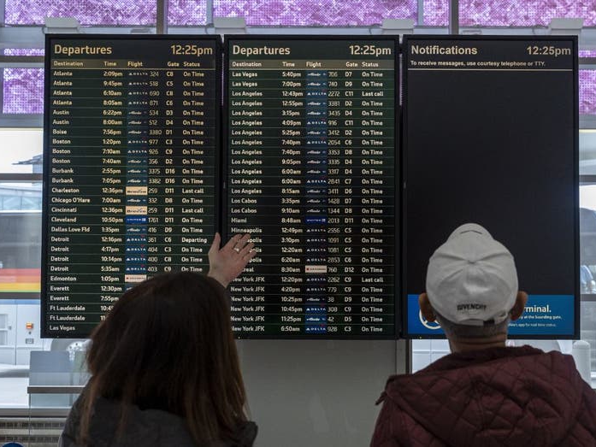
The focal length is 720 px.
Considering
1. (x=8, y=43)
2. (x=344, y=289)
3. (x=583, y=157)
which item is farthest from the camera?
(x=583, y=157)

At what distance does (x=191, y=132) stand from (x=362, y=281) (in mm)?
1015

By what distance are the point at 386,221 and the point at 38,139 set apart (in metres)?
2.77

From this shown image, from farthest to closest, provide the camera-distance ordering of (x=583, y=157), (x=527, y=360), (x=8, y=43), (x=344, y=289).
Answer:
(x=583, y=157) > (x=8, y=43) > (x=344, y=289) > (x=527, y=360)

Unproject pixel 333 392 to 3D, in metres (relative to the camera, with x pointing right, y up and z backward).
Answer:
(0.17, -0.80, -3.44)

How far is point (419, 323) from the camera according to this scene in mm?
3211

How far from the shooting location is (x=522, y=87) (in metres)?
3.28

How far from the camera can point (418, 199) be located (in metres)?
3.23

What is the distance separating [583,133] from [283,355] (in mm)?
2902

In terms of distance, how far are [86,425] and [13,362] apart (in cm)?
500

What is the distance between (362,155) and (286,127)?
364mm

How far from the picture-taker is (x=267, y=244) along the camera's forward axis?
3238 mm

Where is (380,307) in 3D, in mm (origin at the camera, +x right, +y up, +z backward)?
(368, -372, -3211)

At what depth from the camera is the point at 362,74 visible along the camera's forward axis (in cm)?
329

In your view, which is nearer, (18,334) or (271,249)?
(271,249)

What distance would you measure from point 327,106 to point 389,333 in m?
1.06

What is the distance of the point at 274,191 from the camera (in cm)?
325

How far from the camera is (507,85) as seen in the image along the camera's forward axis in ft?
10.8

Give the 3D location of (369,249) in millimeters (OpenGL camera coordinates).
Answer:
(320, -114, -3219)

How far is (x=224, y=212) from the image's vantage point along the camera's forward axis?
3.23 metres

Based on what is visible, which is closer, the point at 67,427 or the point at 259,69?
the point at 67,427

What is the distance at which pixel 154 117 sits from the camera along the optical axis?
3283mm
